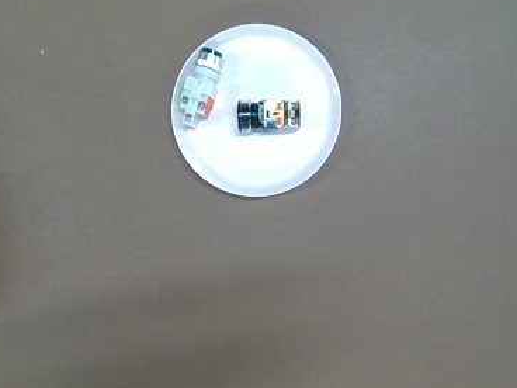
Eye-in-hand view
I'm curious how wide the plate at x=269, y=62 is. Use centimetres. 18.3 centimetres
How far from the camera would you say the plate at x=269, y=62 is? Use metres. 0.594 metres
